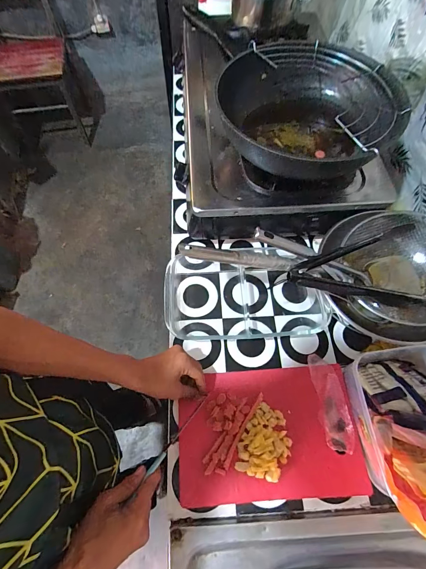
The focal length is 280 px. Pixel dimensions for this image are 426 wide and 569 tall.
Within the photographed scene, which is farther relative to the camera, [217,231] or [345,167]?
[217,231]

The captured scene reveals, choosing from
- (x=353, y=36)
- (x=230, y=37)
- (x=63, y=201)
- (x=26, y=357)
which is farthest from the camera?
(x=63, y=201)

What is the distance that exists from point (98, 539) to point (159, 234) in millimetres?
1422

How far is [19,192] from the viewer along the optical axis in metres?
1.666

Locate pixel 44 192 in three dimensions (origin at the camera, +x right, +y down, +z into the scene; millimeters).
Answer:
(-1050, -576, 1774)

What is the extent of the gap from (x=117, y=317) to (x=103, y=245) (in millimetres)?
459

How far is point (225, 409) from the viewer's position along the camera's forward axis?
17.98 inches

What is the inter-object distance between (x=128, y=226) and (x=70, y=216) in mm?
371

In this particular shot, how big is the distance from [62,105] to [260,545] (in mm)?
2206

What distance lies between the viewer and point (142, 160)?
1.958m

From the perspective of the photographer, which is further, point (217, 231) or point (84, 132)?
point (84, 132)

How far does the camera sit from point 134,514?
340 mm

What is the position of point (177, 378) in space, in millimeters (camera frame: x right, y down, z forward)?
(-54, 140, 425)

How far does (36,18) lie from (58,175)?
2.847 ft

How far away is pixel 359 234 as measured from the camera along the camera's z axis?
52.8 centimetres

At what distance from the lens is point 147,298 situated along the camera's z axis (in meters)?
1.451

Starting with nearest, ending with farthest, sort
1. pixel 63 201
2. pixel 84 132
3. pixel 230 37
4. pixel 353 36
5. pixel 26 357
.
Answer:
pixel 26 357 < pixel 230 37 < pixel 353 36 < pixel 63 201 < pixel 84 132

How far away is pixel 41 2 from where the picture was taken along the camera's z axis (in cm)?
156.7

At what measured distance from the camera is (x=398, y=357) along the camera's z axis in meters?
0.488

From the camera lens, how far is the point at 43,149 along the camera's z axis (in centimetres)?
186.7

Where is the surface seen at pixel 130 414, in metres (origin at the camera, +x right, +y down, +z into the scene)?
(-0.325, 0.513, 1.123)

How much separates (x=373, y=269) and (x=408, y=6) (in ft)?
1.900
